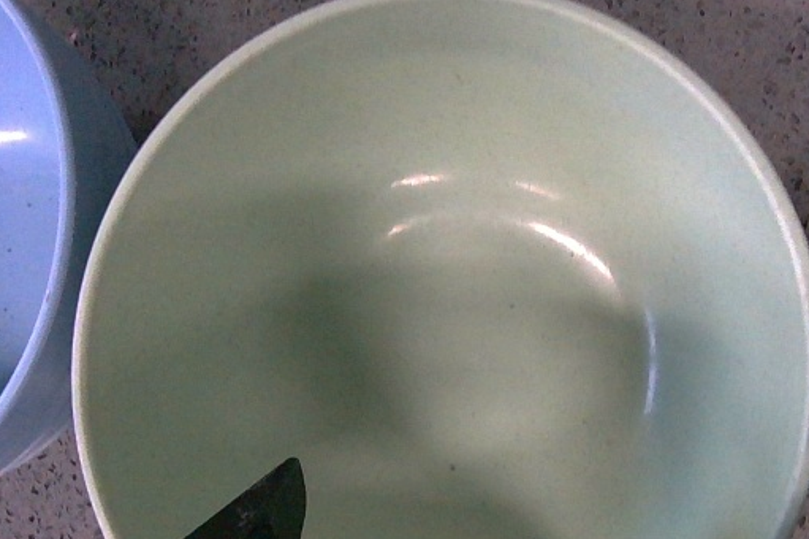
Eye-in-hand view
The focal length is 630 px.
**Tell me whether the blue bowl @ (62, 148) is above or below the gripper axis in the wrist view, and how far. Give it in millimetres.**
41 up

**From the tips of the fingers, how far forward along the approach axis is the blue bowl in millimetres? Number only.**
44

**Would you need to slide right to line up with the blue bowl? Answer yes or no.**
no

